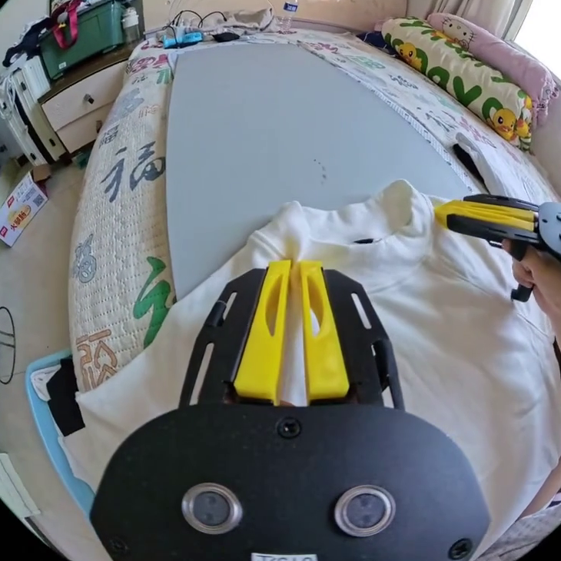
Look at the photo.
Distance of the point at (134, 365) from the lens in centimetres? Number only.
14.8
The point at (211, 335) is how far from the camera in centimetres? Number only.
8.1
The point at (459, 154) is how far from the camera in centimetres? Number only.
28.0
